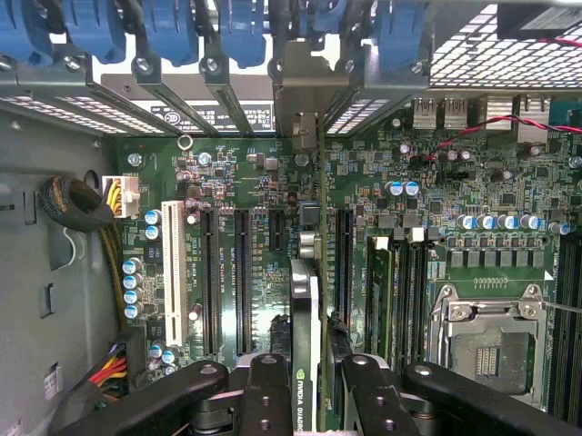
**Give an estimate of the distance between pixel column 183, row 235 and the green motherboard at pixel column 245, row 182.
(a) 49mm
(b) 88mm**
a

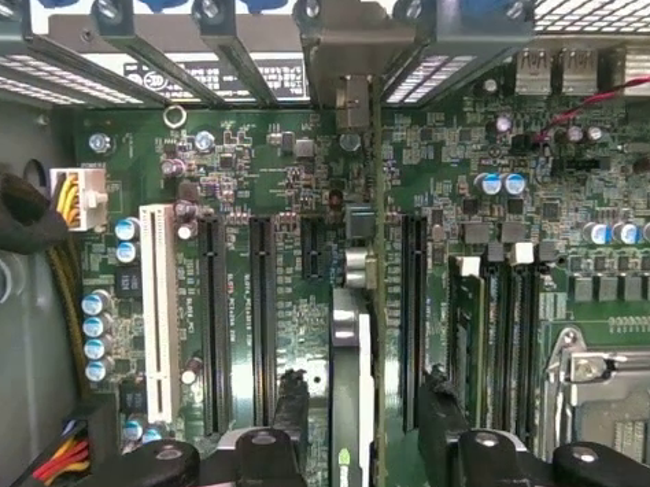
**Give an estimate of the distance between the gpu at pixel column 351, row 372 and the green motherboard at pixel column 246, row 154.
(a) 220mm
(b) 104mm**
b

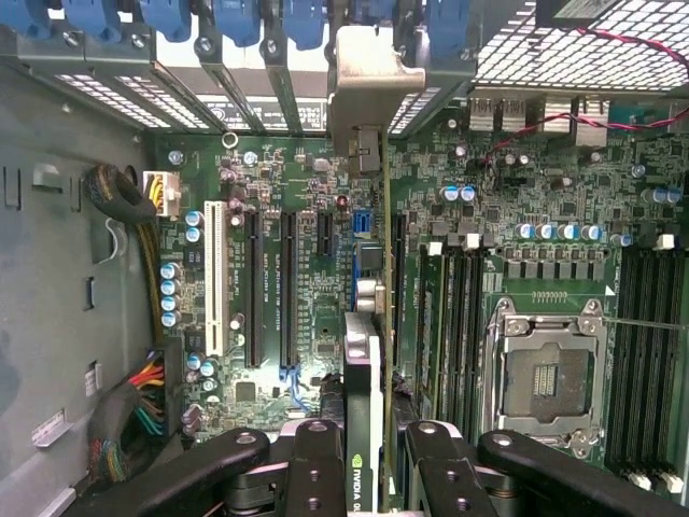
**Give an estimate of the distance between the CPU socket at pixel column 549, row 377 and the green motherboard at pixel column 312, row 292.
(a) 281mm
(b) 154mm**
b

